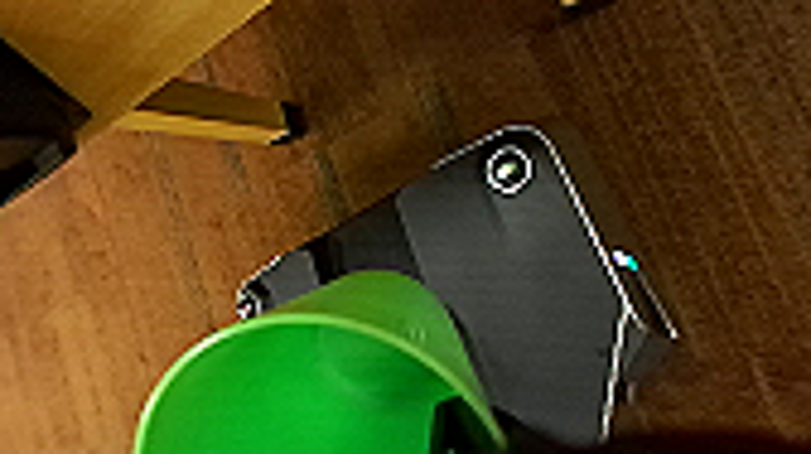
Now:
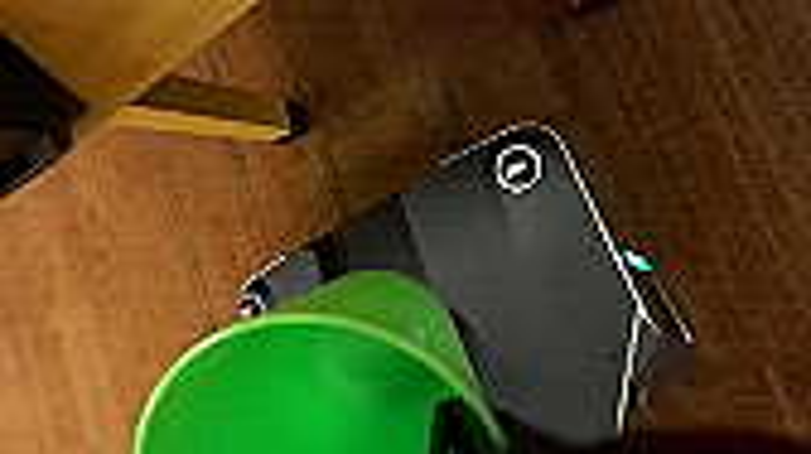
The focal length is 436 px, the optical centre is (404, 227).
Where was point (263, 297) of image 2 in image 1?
[259, 296]
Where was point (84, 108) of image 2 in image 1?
[88, 116]
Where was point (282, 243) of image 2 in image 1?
[279, 244]
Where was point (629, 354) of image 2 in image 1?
[615, 352]
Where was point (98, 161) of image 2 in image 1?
[97, 162]
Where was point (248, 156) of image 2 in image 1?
[247, 158]
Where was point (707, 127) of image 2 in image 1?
[694, 128]
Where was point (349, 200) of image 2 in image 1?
[345, 200]
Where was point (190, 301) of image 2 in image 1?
[190, 302]
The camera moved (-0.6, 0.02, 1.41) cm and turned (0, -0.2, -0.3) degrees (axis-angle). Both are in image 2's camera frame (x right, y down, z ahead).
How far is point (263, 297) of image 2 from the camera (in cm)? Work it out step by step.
Match in image 1: (259, 296)
Lens distortion: small
Corrected for the turn = (259, 296) rotated by (0, 0.2, 0.3) degrees = (260, 295)
Disparity in x = 260 − 263 = -3 px, too small to triangulate
Depth ≈ 77.5 cm
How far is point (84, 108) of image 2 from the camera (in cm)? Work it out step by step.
Match in image 1: (88, 116)
Lens distortion: small
Corrected for the turn = (88, 116) rotated by (0, 0.2, 0.3) degrees = (91, 115)
Disparity in x = 91 − 84 = 7 px, too small to triangulate
Depth ≈ 26.9 cm
